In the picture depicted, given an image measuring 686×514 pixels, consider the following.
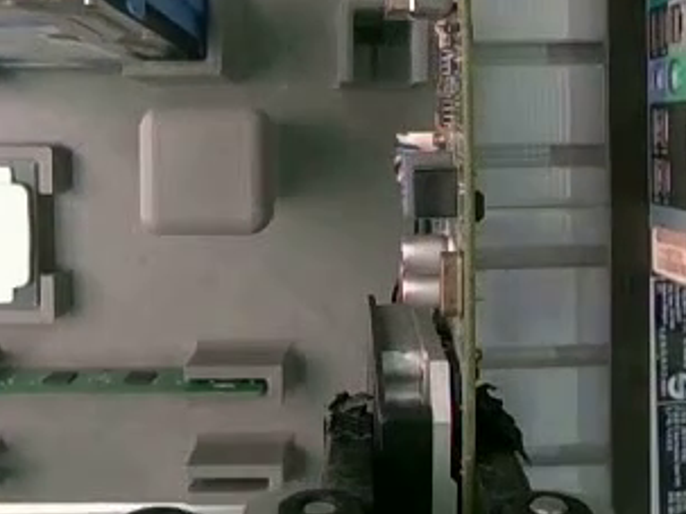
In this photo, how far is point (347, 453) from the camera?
0.139 m

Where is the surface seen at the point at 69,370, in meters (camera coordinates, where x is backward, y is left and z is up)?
(-0.343, 0.103, -0.042)

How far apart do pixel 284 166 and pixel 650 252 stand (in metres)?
0.142

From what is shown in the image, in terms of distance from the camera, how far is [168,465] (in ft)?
1.159

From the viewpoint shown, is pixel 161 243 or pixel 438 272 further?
pixel 161 243

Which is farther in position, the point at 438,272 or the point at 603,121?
the point at 603,121

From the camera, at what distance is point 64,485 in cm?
35.5

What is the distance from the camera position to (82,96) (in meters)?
0.335

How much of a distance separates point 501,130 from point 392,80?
60mm

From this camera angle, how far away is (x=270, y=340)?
34.9 cm

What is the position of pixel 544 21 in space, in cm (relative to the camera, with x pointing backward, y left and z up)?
(-33.7, -7.8, 9.1)

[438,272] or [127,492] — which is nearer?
[438,272]

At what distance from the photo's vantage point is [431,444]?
138 millimetres

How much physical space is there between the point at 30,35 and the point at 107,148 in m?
0.100

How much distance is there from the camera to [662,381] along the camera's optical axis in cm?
33.8

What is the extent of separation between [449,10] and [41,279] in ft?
0.779

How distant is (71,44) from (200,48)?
0.051 meters

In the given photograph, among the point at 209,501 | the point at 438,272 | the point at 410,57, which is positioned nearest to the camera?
the point at 438,272

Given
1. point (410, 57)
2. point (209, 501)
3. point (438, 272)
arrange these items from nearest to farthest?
point (438, 272), point (410, 57), point (209, 501)

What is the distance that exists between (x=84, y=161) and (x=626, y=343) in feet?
0.708

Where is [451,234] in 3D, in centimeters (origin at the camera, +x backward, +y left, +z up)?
(-15.4, -1.9, 0.4)

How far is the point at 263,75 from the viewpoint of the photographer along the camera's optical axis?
336 millimetres

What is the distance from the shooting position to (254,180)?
20.1 cm
